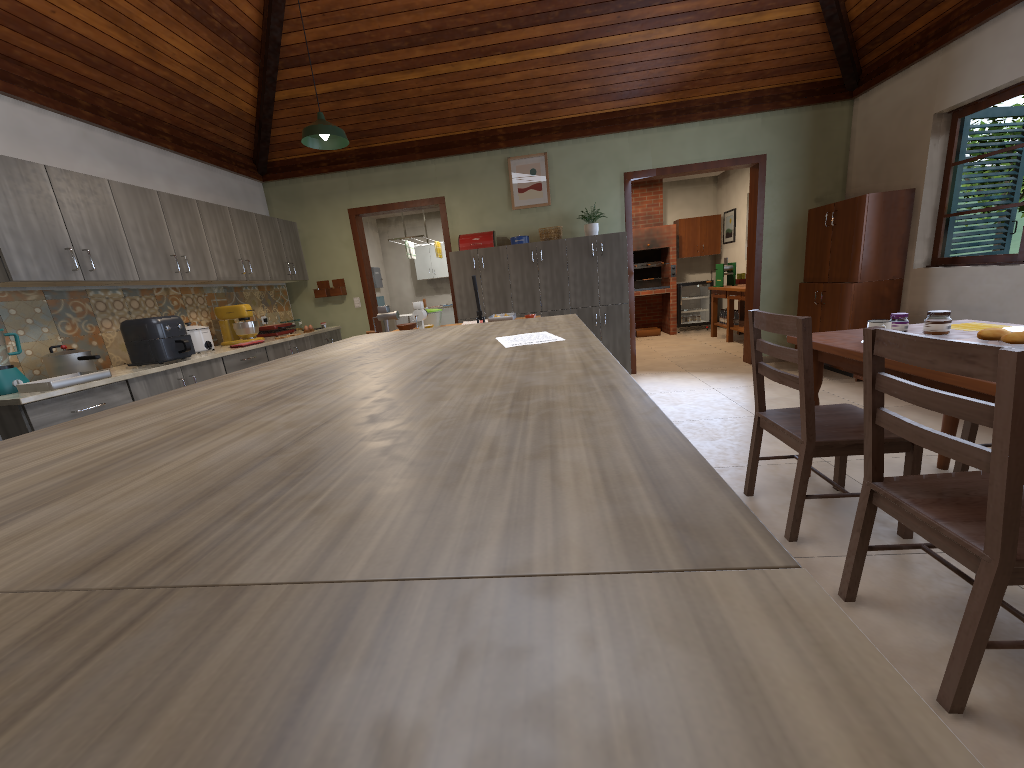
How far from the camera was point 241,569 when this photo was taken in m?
0.167

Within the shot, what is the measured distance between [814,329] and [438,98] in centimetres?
438.4

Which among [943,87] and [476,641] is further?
[943,87]

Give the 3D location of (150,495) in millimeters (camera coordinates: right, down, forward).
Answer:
(-222, 69, 247)

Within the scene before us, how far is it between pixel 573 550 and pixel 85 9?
409.4 cm

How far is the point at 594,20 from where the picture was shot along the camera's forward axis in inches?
128.54

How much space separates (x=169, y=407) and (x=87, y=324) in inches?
130.67

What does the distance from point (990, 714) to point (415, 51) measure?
4837 millimetres

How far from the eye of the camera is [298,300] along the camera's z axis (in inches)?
190.74

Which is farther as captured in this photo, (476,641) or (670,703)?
(476,641)

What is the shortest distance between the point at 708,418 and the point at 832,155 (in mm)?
3192

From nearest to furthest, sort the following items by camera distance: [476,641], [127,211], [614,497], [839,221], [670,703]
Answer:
[670,703], [476,641], [614,497], [127,211], [839,221]

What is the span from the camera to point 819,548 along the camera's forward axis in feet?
5.418

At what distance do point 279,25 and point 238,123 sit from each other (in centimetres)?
110.5

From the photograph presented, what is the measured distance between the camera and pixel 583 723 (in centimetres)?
9.6

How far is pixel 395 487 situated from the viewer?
22.4 cm

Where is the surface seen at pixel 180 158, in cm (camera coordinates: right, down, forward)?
(-290.5, -197.6, 352.1)

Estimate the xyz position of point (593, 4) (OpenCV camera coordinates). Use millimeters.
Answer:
(641, -2983, 3158)

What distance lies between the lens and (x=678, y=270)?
741.7 centimetres

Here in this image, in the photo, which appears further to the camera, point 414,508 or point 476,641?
point 414,508

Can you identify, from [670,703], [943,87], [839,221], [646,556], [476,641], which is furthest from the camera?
[839,221]

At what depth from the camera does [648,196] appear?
22.117 ft

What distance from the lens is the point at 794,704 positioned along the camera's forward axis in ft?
0.312
